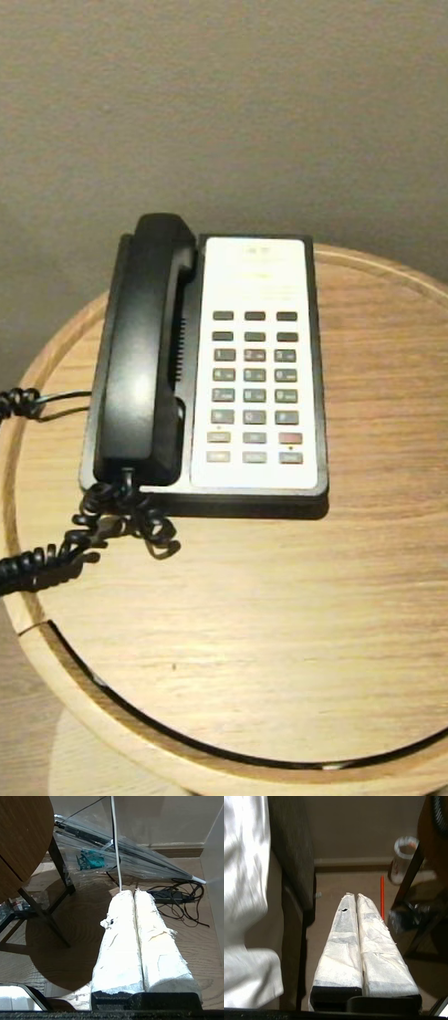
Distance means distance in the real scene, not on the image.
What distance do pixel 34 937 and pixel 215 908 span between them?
26.64 inches

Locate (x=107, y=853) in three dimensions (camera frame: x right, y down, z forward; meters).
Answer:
(-0.019, -0.191, 0.703)

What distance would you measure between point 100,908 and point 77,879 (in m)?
0.14

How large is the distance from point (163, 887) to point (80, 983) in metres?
0.48

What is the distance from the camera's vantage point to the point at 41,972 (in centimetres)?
69.6

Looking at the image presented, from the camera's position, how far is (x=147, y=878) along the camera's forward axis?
2.650 ft

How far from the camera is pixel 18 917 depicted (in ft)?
2.59

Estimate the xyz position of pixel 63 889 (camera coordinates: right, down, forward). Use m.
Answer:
(-0.189, -0.070, 0.777)

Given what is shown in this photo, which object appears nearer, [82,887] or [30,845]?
[30,845]

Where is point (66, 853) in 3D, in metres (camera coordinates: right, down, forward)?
(-0.161, -0.188, 0.702)

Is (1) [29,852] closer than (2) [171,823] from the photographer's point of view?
Yes

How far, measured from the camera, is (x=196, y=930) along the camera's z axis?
723 mm

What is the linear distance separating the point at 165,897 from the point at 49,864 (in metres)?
0.52

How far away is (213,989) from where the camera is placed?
2.126ft

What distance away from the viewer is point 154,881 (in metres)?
0.82

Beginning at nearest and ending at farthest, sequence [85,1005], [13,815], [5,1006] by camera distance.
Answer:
1. [13,815]
2. [5,1006]
3. [85,1005]

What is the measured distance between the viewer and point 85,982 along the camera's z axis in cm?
67.3

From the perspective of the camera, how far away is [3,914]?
0.77 meters

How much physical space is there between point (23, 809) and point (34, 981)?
582 mm

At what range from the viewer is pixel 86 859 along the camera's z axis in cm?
70.1

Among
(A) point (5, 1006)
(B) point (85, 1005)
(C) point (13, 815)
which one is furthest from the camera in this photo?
(B) point (85, 1005)

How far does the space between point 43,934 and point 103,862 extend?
0.35 meters
